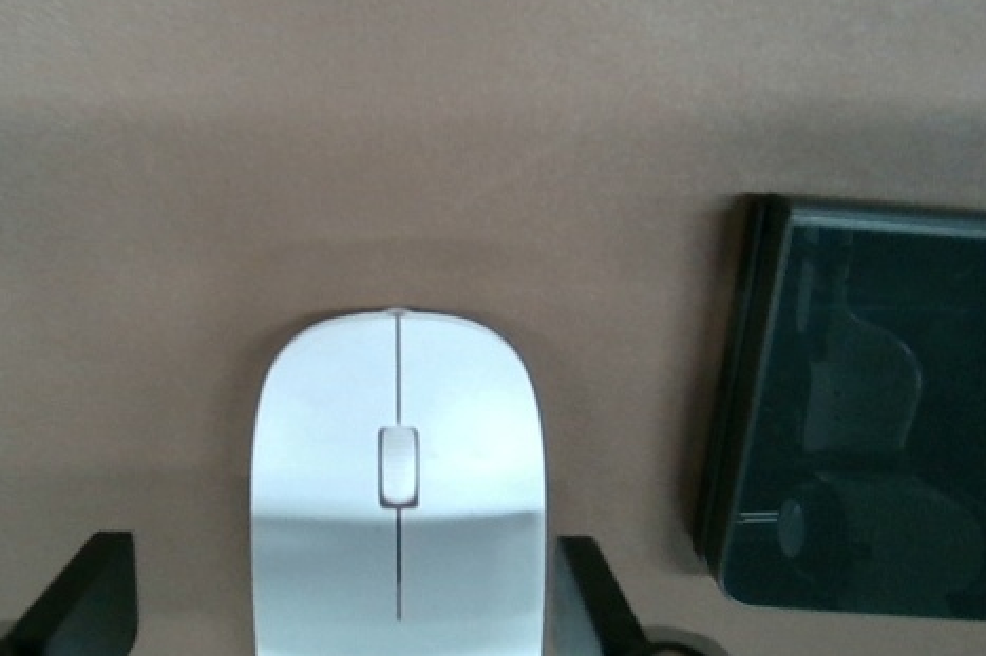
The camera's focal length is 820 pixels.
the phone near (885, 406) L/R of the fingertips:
Right
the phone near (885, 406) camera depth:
15.4 cm
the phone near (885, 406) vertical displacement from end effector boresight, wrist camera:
Up 4.0 cm
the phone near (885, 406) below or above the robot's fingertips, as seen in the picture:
Above
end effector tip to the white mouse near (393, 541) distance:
2.2 cm
